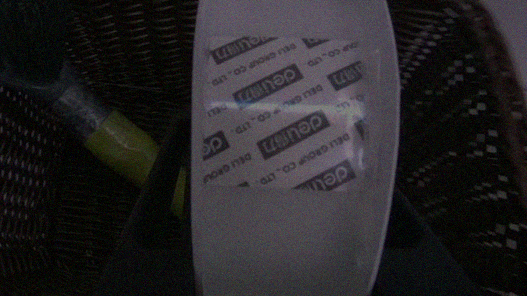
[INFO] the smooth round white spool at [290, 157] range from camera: 3.0 inches
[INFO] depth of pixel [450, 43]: 9.8 inches
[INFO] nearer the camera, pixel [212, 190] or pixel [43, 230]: pixel [212, 190]
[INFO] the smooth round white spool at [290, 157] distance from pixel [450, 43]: 8.3 inches
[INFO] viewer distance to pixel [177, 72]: 11.6 inches
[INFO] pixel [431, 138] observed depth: 10.4 inches
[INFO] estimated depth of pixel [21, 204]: 9.9 inches
